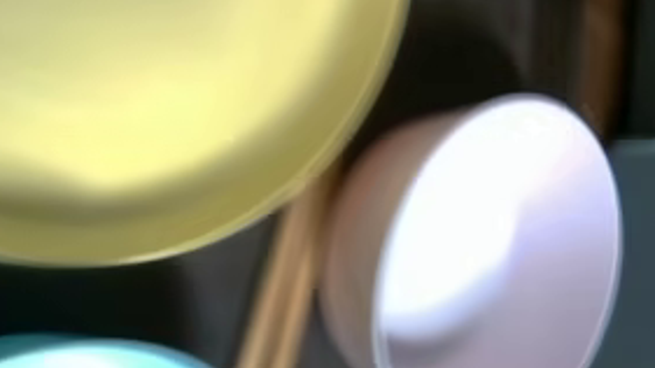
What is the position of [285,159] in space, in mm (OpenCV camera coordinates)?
(-12, -7, 228)

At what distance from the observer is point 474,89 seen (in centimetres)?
29.1

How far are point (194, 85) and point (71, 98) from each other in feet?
0.116

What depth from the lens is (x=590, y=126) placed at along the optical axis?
1.117ft

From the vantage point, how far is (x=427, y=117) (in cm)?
27.8

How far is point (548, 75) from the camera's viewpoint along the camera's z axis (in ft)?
1.031

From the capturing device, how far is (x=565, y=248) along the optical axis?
288 mm

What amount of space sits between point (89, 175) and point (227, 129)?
0.140 ft

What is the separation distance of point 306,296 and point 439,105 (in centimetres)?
8.6

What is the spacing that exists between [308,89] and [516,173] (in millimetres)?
94

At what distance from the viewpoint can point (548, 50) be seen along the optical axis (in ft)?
1.024

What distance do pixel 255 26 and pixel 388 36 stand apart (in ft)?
0.134

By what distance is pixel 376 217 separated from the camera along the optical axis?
234mm

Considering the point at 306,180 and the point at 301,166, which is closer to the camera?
the point at 301,166

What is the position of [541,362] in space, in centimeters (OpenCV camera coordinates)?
(8.0, 6.7, 28.0)

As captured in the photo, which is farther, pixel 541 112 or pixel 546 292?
pixel 546 292

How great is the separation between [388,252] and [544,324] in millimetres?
99

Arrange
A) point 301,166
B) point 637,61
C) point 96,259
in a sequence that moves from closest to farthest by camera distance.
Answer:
point 96,259, point 301,166, point 637,61

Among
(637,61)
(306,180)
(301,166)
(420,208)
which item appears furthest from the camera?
(637,61)

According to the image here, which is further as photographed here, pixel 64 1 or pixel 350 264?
pixel 350 264

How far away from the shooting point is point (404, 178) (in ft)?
0.764

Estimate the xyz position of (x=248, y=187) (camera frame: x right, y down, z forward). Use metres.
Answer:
(-0.023, 0.001, 0.223)

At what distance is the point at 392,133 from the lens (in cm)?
26.4
